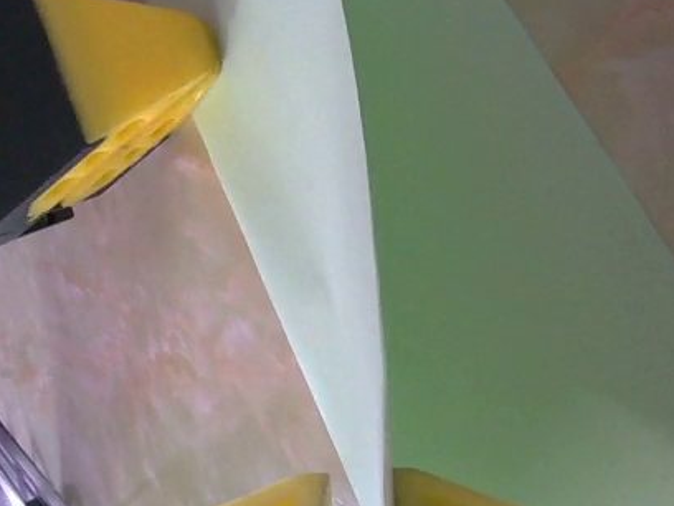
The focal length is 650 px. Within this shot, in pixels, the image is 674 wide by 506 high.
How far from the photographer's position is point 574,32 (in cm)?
9.6

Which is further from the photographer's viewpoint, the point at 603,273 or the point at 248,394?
the point at 248,394

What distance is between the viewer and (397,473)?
8.7 centimetres

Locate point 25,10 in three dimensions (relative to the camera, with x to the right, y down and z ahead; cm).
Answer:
(-6.8, -5.3, 14.0)

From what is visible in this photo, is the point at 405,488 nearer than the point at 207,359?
Yes

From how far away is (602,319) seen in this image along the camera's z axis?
0.343ft

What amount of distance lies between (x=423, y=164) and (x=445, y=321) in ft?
0.106

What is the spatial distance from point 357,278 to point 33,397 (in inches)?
15.80

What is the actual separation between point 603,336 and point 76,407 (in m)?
0.349

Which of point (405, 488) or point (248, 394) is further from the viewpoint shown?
point (248, 394)

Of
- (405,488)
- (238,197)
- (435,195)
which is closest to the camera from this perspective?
(405,488)

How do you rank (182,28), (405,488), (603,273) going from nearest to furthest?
(405,488) → (603,273) → (182,28)

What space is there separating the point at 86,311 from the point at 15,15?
20.2 cm

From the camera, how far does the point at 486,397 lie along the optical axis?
0.420ft

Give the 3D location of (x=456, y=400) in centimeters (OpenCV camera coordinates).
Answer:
(2.5, 3.1, 13.4)

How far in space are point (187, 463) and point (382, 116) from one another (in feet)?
0.622

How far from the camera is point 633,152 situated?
0.308ft

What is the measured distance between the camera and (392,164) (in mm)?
132

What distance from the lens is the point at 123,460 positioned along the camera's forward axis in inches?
13.14

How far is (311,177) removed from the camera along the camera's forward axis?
154 millimetres

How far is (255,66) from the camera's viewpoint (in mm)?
159

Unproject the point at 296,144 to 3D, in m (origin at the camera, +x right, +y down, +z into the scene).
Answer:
(-0.010, -0.026, 0.155)

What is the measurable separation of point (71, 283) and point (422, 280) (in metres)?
0.244
